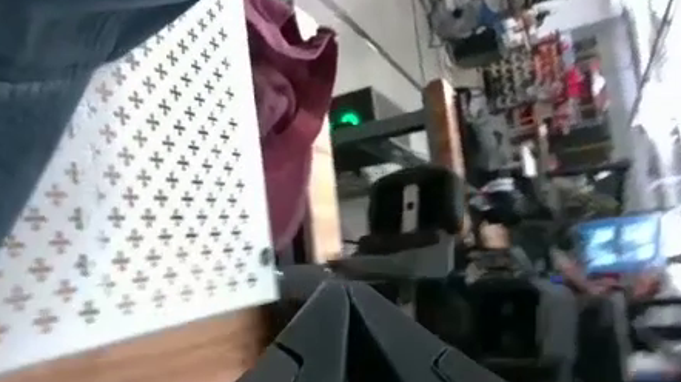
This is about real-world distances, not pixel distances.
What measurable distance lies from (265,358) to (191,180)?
16.4cm

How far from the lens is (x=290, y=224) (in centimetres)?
47.7

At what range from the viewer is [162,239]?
197mm

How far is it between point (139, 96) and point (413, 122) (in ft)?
4.582

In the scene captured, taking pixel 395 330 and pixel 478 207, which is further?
pixel 478 207

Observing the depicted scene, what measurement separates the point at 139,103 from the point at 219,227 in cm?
6.6

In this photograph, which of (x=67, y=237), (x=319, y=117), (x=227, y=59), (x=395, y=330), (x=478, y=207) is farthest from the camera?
(x=478, y=207)

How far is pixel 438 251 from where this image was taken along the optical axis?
29.4cm

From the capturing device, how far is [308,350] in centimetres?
7.1

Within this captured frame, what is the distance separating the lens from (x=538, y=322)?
0.928 ft

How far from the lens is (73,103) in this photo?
0.512 feet

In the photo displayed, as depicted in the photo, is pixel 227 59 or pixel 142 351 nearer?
pixel 227 59

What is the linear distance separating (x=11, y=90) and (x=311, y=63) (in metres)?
0.423

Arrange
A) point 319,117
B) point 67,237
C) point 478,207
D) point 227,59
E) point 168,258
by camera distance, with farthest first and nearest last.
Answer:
point 478,207, point 319,117, point 227,59, point 168,258, point 67,237

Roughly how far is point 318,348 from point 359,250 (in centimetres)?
24.5

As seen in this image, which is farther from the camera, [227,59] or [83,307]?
[227,59]

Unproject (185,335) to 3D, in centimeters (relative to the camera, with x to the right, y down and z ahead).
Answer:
(-12.4, 11.5, 38.4)

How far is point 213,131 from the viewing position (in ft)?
0.785

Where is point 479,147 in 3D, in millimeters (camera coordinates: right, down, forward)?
(425, -132, 1599)

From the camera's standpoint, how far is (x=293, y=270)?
51.1 centimetres

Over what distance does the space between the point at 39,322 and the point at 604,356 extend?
0.315 meters

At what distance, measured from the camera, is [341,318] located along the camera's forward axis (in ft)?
0.279

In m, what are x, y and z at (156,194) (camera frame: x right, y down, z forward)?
(-0.075, 0.002, 0.198)
